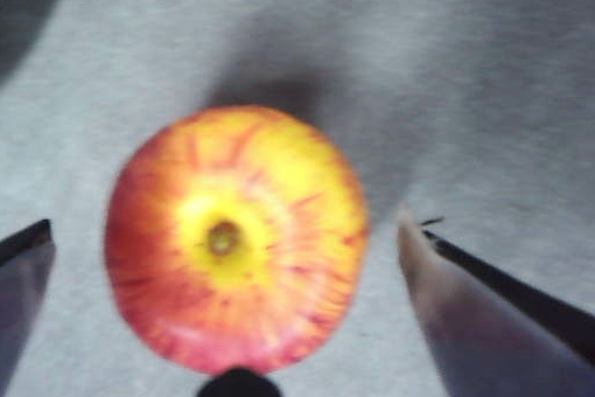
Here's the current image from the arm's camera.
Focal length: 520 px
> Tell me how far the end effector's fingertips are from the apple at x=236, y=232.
0.7 cm
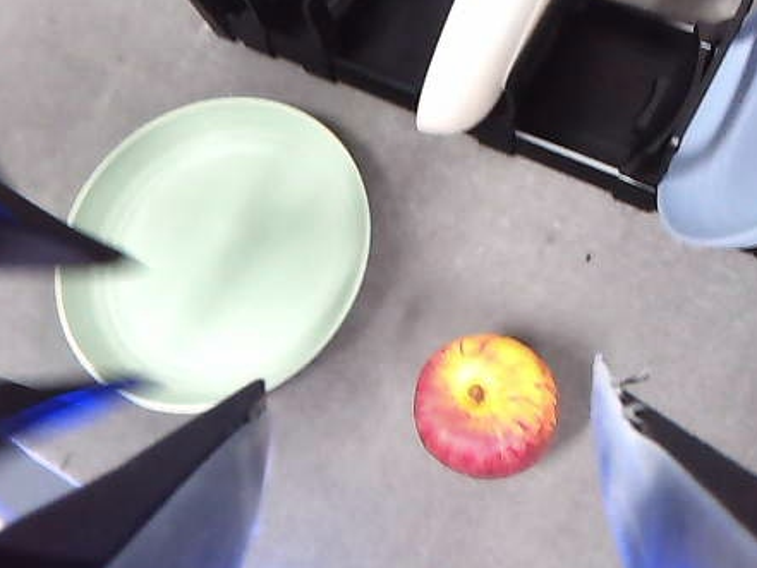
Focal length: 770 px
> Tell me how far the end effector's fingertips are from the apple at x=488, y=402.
23.8 cm
